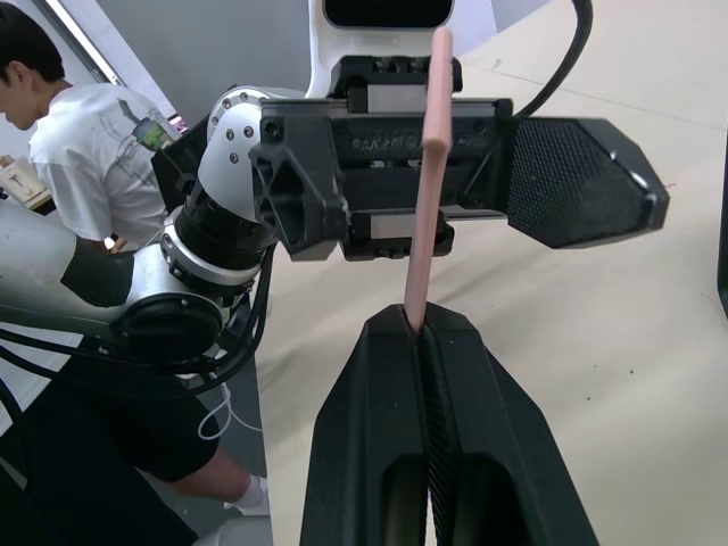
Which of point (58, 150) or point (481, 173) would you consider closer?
point (481, 173)

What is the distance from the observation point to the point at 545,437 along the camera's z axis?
64 mm

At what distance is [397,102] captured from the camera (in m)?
0.133

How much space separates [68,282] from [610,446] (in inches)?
12.03

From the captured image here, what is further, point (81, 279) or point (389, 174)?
point (81, 279)

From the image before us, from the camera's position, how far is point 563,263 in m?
0.308

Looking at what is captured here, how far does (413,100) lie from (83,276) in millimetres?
232

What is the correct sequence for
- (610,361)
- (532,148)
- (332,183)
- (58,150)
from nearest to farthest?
1. (332,183)
2. (532,148)
3. (610,361)
4. (58,150)

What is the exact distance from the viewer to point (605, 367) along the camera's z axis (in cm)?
24.4

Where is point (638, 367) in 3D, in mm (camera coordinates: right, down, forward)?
(144, 49, 236)

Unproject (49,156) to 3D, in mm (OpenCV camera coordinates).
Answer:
(-784, -293, 1089)

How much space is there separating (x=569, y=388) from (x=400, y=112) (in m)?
0.186

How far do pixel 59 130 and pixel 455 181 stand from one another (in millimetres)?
1273

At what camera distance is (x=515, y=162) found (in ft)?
0.408

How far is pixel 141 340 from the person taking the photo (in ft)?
0.912

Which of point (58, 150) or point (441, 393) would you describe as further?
point (58, 150)

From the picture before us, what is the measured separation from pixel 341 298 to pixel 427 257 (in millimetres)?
310

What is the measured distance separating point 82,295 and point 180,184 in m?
0.088

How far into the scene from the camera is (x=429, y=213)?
3.19 inches

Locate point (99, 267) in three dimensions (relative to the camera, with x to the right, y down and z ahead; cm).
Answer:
(-16.5, -0.4, 27.5)

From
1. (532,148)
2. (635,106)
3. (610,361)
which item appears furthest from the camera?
(635,106)

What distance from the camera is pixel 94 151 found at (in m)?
1.116

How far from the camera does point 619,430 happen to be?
0.720 ft
